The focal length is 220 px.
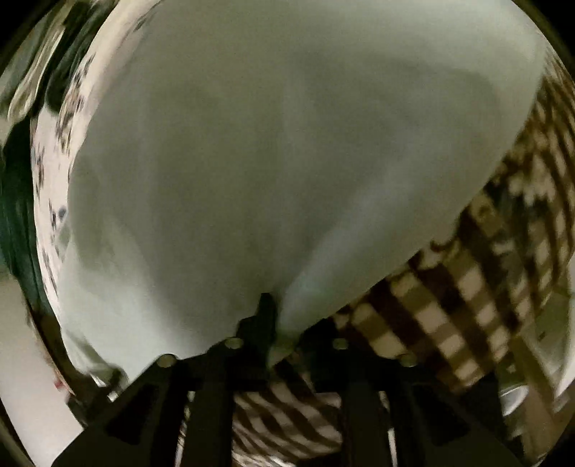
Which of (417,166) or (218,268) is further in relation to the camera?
(218,268)

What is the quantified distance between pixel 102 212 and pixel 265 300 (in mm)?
138

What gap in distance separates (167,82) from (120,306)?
16.9 centimetres

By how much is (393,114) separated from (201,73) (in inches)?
4.07

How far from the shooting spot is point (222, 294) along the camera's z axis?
0.117 metres

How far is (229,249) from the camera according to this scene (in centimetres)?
11.1

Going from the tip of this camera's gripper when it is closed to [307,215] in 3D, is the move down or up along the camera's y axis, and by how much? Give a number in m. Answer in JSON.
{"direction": "up", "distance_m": 0.049}

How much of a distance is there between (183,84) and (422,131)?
128 mm

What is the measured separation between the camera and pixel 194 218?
0.111 metres

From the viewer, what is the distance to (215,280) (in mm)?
116

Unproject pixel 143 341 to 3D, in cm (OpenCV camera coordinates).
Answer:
(-11.9, 8.1, 14.2)

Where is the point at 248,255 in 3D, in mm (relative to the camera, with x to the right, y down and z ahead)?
(-19, 6, 109)

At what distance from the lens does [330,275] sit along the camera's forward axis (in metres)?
0.095

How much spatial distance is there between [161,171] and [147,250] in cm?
5.2

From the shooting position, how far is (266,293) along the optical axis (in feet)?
0.358

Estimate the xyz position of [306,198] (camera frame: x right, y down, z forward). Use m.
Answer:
(0.008, -0.019, 0.096)

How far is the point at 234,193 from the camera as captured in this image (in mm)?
104

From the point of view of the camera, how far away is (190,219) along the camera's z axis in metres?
0.112

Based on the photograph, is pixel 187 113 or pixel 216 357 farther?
pixel 187 113

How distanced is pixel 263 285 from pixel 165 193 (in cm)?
7.6

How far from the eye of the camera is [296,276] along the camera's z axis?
102mm

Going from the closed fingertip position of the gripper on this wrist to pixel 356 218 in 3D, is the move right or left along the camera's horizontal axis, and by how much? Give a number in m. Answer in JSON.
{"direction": "right", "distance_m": 0.028}

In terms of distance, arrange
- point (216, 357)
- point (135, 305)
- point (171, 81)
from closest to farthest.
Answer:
point (216, 357), point (171, 81), point (135, 305)

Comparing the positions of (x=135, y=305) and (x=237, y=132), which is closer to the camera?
(x=237, y=132)

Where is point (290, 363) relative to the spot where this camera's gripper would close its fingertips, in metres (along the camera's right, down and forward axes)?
(0.001, 0.040, -0.004)

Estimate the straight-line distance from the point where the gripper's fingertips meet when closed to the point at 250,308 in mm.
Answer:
26

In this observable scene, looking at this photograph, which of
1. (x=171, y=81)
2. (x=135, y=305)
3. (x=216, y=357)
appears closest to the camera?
(x=216, y=357)
